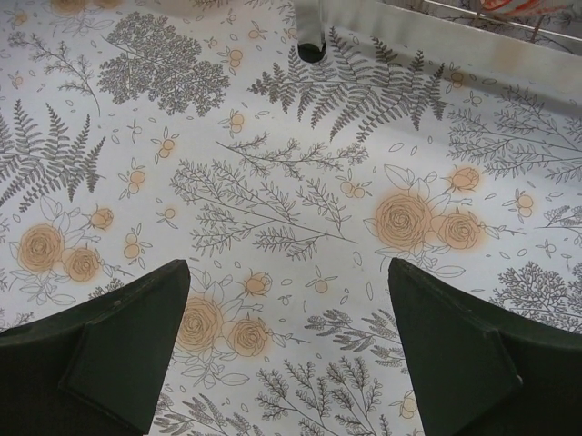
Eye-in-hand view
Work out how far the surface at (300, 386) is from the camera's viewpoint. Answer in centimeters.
25.0 centimeters.
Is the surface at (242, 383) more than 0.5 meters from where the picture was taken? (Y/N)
N.
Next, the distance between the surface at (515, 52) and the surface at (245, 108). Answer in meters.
0.190 meters.
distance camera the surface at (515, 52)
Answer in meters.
0.210 meters.
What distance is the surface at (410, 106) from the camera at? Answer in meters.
0.278 meters.
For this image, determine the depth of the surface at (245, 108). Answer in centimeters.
29.3 centimeters.
